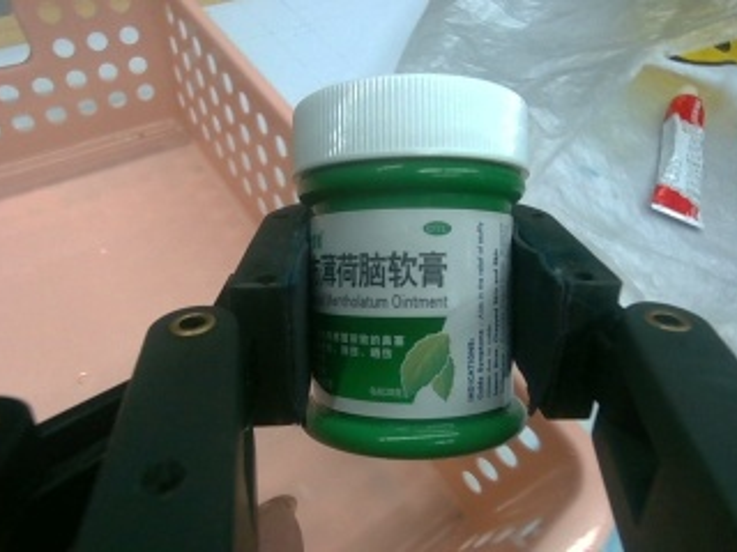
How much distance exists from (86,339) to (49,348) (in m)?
0.014

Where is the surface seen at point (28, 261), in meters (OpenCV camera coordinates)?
(-0.153, -0.007, 0.227)

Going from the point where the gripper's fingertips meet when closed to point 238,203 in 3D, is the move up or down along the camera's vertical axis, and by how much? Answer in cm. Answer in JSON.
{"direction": "up", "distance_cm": 3.3}

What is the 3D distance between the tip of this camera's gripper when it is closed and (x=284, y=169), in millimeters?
106

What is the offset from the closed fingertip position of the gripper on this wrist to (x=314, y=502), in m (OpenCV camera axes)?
(-0.027, 0.089, 0.078)

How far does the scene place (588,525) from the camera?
0.379ft

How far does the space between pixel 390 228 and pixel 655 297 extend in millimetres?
245

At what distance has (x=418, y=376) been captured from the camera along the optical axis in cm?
7.7

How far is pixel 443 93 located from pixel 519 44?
0.340m

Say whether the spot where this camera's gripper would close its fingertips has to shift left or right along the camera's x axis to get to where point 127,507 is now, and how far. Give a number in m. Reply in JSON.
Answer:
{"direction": "left", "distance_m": 0.028}

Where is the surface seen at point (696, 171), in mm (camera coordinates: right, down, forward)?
(208, -67, 311)

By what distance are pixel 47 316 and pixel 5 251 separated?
1.66 inches

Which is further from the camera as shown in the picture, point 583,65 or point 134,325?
point 583,65

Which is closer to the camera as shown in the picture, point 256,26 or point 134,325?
point 134,325

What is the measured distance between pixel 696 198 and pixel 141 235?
317mm

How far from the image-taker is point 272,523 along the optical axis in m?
0.179

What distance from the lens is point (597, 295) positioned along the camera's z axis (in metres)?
0.064

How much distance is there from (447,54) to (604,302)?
12.59 inches

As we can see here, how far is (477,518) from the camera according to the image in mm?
179

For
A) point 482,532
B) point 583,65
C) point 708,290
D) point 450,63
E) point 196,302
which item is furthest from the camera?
point 583,65

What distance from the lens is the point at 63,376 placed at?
200 mm

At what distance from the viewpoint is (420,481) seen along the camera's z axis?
19.4cm

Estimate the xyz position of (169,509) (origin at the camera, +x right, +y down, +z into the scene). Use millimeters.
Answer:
(-17, 20, 44)

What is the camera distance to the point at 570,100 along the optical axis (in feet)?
1.165

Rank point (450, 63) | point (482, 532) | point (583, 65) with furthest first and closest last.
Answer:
point (583, 65), point (450, 63), point (482, 532)

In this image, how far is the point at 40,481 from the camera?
6.1 centimetres

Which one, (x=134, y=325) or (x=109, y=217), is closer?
(x=134, y=325)
